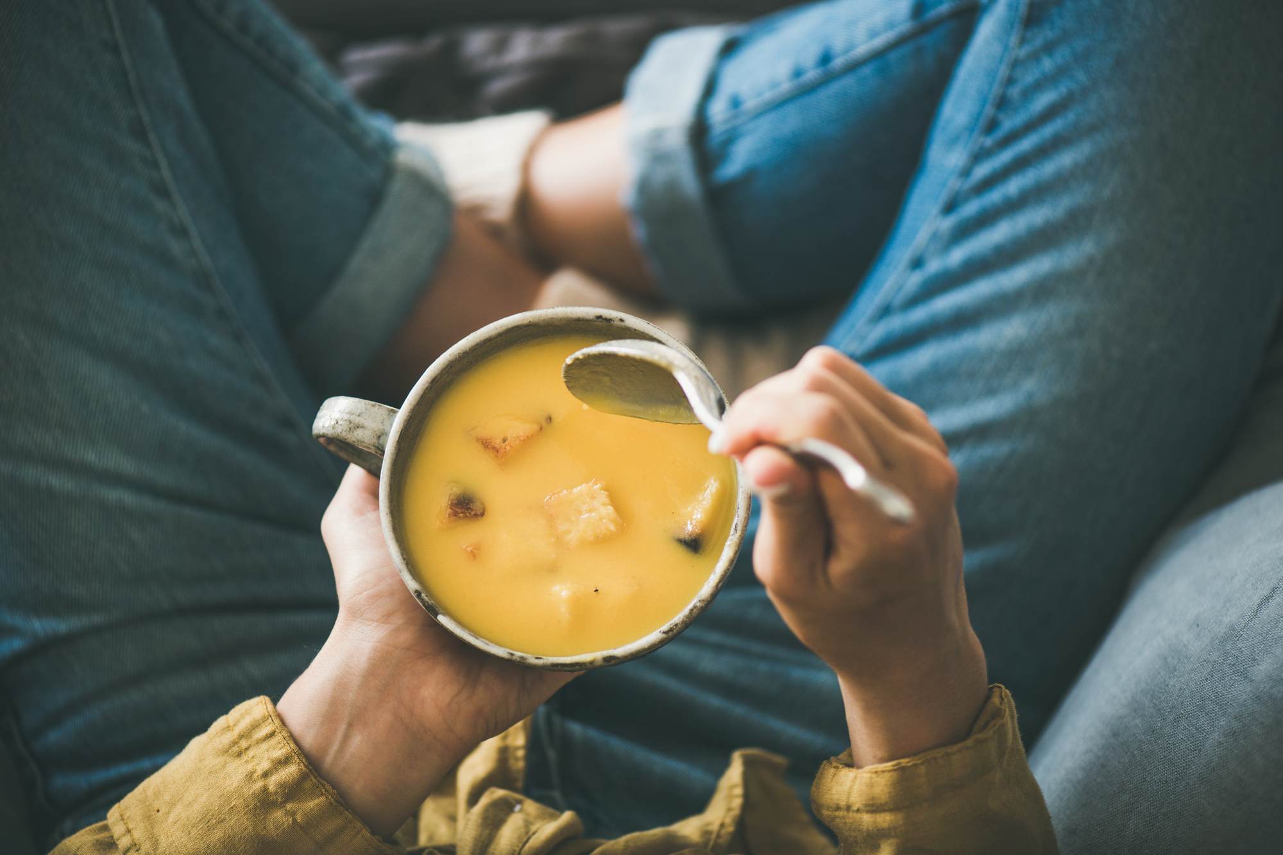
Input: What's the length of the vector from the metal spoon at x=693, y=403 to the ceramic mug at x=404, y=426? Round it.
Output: 10 cm
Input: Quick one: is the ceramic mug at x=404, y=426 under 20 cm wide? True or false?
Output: True
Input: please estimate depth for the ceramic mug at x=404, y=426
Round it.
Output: 36 cm
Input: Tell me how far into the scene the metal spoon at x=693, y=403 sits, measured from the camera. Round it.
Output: 31 cm
